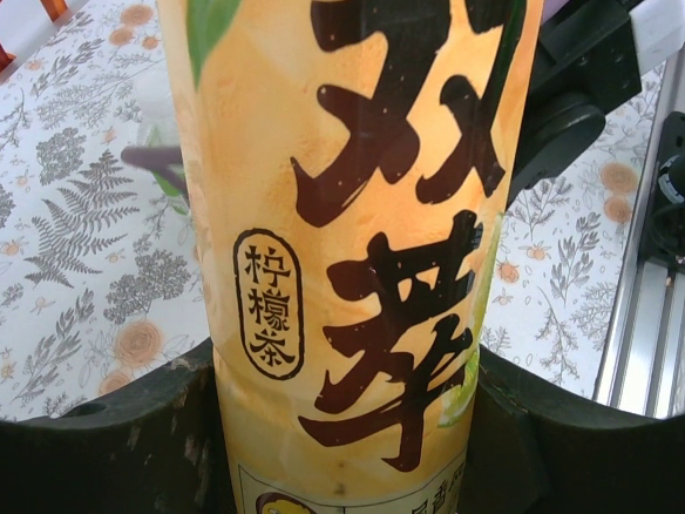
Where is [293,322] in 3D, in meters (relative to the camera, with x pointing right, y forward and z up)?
(-0.007, 0.068, -0.010)

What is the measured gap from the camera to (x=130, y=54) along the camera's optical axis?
555 millimetres

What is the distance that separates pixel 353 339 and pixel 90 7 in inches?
27.58

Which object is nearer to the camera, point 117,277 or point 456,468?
point 456,468

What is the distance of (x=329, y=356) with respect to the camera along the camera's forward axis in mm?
69

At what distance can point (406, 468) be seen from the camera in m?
0.08

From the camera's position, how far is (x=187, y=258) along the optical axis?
44.0 cm

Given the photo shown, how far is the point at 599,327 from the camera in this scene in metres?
0.42

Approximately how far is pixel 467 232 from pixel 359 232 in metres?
0.02

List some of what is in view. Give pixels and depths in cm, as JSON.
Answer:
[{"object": "orange-labelled bottle", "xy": [358, 218], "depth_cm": 6.1}]

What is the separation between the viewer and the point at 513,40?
0.196 feet

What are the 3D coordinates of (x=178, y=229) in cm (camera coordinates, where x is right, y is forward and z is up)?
(-16.1, 45.3, 2.7)

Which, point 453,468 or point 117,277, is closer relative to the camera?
point 453,468

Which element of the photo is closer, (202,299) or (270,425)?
(270,425)

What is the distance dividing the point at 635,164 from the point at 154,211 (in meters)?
0.51

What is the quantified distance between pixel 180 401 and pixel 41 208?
476mm

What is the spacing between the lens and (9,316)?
0.41 metres

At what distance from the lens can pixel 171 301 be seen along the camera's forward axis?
0.42 metres
